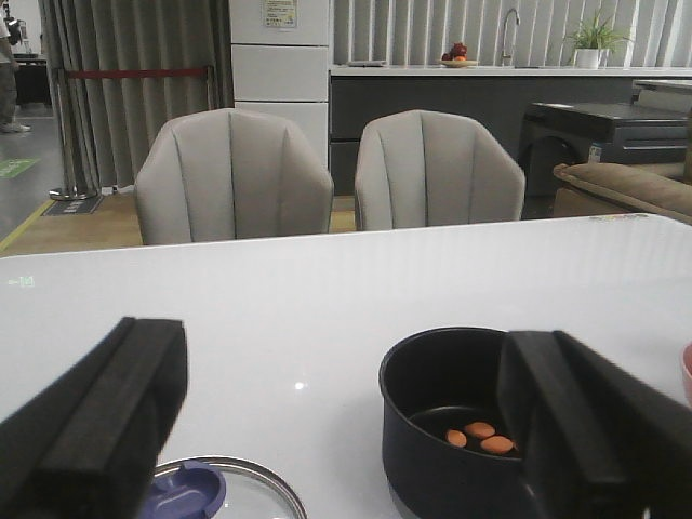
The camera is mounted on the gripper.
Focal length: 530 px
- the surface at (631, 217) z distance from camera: 108.6 cm
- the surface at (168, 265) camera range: 82.1 cm
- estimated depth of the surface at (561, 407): 8.8 cm
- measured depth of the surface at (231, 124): 130.9 cm
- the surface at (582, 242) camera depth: 94.6 cm
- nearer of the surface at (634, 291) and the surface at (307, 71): the surface at (634, 291)
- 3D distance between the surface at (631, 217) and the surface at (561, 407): 113.7 cm
